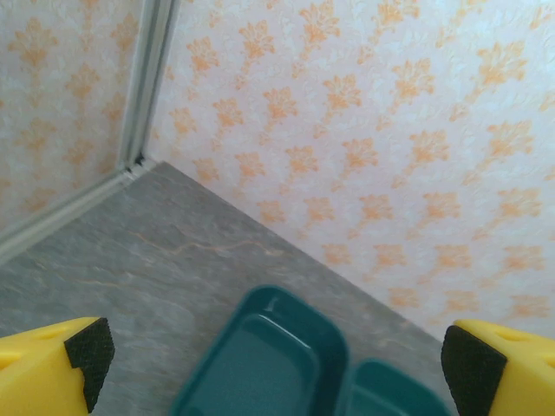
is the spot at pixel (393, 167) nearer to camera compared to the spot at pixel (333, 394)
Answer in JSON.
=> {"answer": false}
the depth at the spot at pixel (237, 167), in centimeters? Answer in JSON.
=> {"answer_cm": 60.8}
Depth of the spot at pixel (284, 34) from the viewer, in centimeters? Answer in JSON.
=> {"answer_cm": 47.0}
